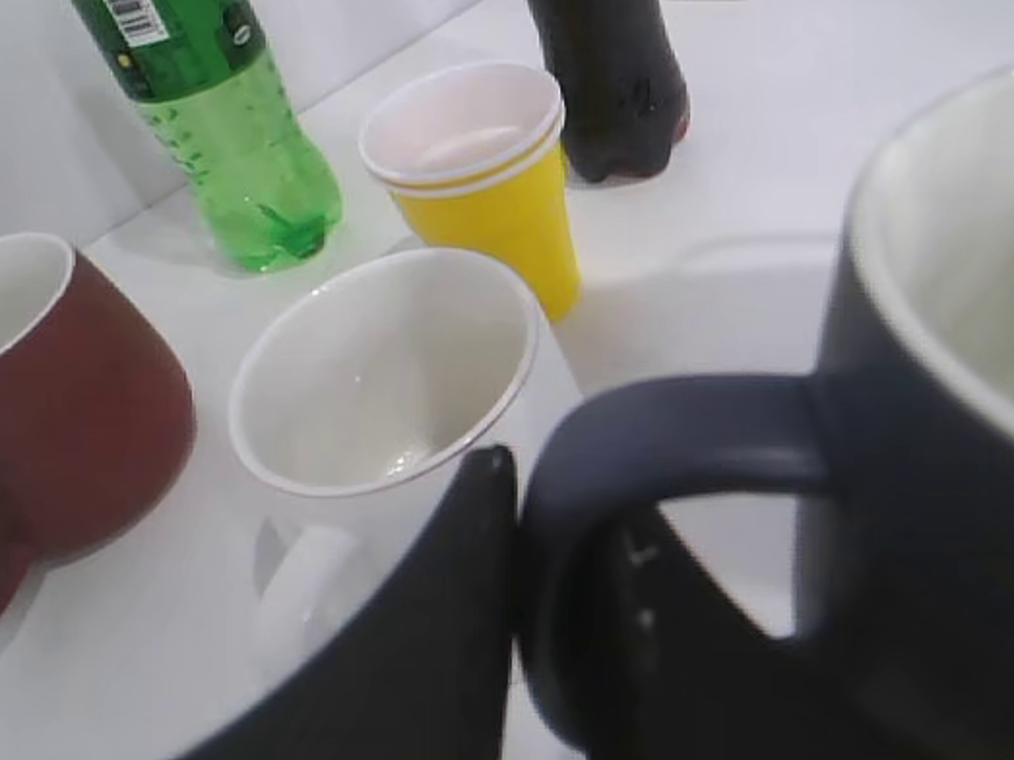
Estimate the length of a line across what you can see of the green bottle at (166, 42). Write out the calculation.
Physical size ≈ 5.8 cm
Opposite edges: (111, 70), (248, 2)
Size in the image = √((248 - 111)² + (70 - 2)²) = 153 px
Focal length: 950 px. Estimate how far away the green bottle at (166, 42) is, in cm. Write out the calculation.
Distance from the camera = focal length × physical size / size in the image = 950 × 5.8 / 153 = 36.0 cm
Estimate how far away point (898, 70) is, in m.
0.423
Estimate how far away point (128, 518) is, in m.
0.328
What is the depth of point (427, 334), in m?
0.276
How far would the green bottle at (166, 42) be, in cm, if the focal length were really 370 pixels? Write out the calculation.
Distance from the camera = focal length × physical size / size in the image = 370 × 5.8 / 153 = 14.0 cm
